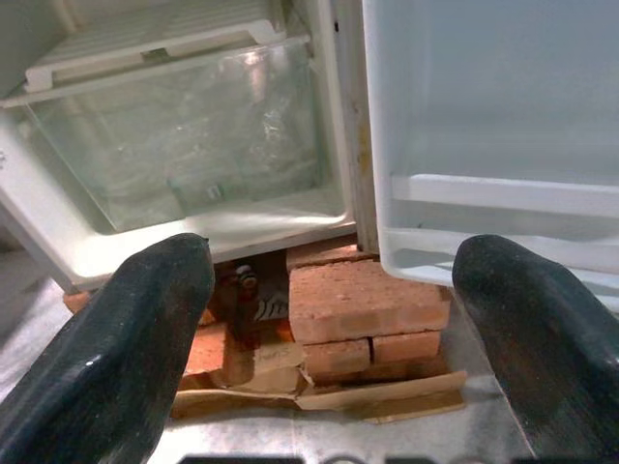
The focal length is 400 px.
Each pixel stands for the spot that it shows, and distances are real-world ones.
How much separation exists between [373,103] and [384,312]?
286 millimetres

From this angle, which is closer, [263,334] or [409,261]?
[409,261]

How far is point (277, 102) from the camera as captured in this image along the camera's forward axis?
0.499 metres

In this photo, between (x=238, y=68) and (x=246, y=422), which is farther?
(x=246, y=422)

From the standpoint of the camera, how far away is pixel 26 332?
2.553 ft

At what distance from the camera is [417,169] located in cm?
33.9

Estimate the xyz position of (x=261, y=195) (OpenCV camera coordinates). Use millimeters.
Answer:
(-74, -60, 594)

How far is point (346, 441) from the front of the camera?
0.556 meters

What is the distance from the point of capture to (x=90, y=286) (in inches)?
21.71

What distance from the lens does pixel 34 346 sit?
748 mm

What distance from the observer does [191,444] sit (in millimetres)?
583

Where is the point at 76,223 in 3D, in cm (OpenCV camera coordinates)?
(-33.1, -1.6, 55.1)

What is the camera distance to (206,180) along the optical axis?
0.566 m

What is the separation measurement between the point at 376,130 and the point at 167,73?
29.0 centimetres

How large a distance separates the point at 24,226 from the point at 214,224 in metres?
0.229

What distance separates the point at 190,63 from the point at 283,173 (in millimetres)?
194

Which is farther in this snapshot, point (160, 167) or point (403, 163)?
point (160, 167)
